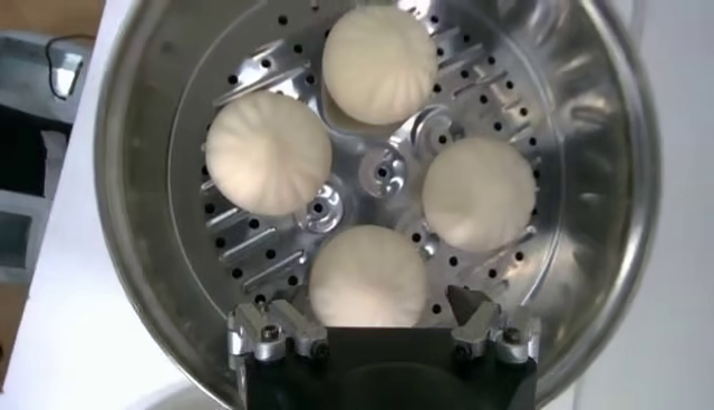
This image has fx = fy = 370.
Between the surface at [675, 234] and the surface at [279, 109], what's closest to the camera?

Depth-wise, of the surface at [675, 234] and the surface at [279, 109], the nearer is the surface at [279, 109].

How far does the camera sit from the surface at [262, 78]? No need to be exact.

The camera is separated from the surface at [262, 78] by 0.25 m.

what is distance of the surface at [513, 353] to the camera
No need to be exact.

The estimated depth of the surface at [513, 353] from the camera is 0.15 m.

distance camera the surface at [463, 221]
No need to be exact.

The range from the camera to the surface at [463, 221] is 0.23 m.

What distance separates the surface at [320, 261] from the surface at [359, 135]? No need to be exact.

distance from the surface at [320, 261] to the surface at [359, 135] is roughly 0.09 m

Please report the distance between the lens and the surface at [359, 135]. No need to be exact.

The image puts the surface at [359, 135] at a depth of 0.26 m.

